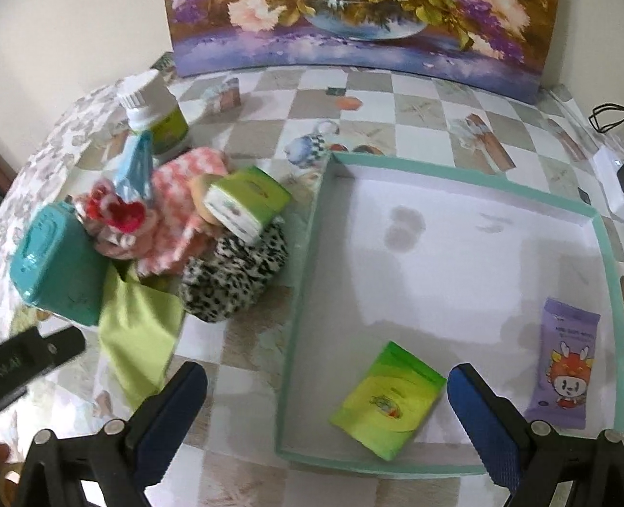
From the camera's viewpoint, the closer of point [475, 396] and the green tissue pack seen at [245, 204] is point [475, 396].
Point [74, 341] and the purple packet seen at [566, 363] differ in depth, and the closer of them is point [74, 341].
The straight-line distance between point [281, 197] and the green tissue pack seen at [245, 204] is 0.044 meters.
